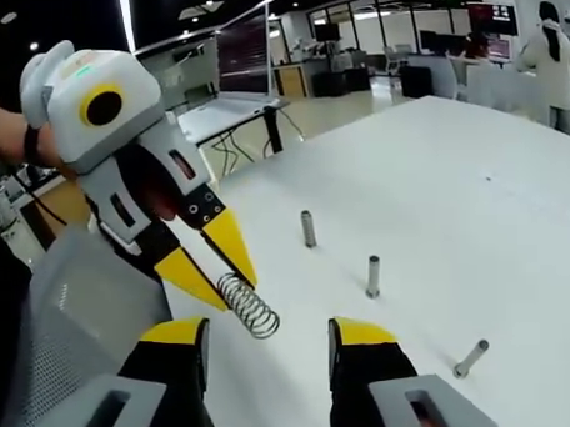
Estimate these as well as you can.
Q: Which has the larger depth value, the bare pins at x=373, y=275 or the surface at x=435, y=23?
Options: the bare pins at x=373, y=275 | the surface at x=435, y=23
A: the surface at x=435, y=23
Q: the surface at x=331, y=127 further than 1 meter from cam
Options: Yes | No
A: Yes
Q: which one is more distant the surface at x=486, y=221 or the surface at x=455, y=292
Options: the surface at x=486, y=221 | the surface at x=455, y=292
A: the surface at x=486, y=221
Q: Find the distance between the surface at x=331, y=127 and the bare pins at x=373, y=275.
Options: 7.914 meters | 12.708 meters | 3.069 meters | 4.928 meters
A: 3.069 meters
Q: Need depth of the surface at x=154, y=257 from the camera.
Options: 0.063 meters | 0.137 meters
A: 0.137 meters
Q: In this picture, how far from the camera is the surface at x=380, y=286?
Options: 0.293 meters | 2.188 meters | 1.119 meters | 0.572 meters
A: 0.293 meters
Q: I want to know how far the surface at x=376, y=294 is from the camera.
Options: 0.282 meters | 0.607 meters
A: 0.282 meters
